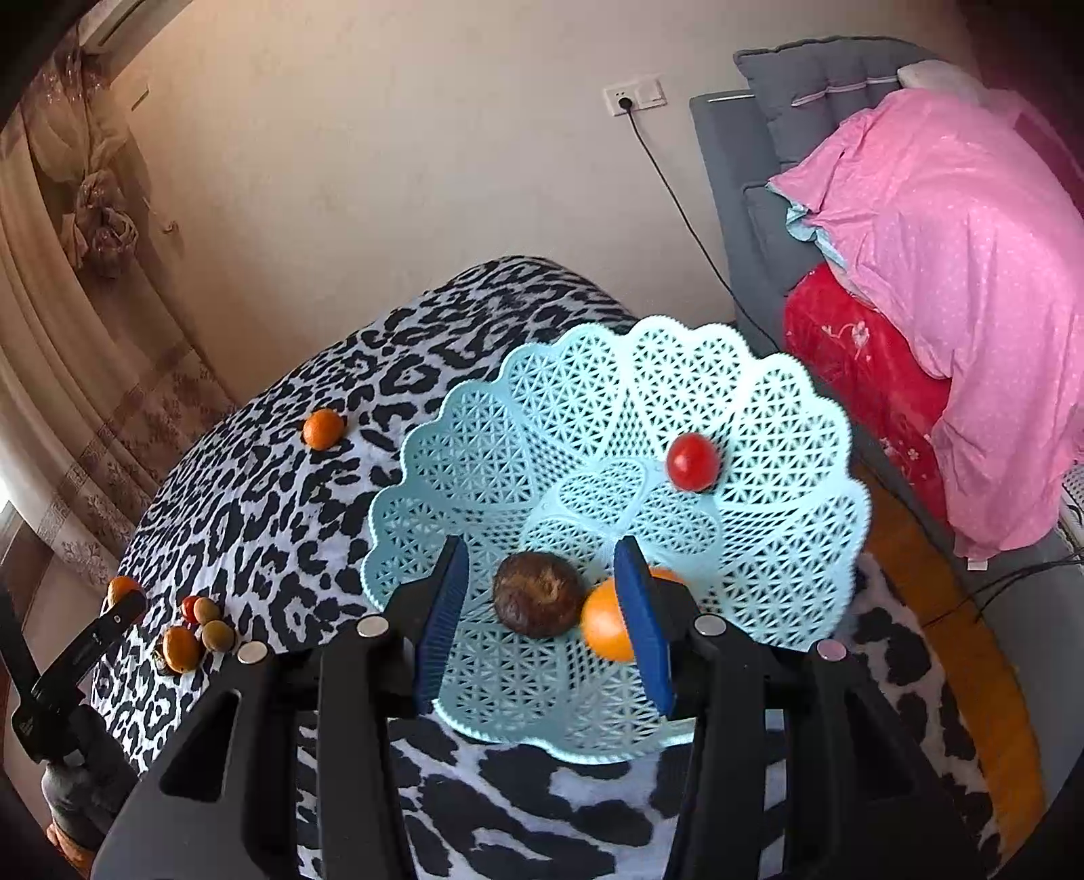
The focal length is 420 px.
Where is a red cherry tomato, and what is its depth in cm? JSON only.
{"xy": [693, 461], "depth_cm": 19.0}
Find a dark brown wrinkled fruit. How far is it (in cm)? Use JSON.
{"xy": [539, 594], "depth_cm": 16.8}
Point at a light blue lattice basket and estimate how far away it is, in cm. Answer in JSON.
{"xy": [780, 420], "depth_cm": 17.5}
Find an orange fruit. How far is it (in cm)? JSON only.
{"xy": [603, 627], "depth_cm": 14.4}
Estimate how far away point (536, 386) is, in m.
0.249
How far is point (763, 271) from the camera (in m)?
1.016
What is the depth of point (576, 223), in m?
1.065
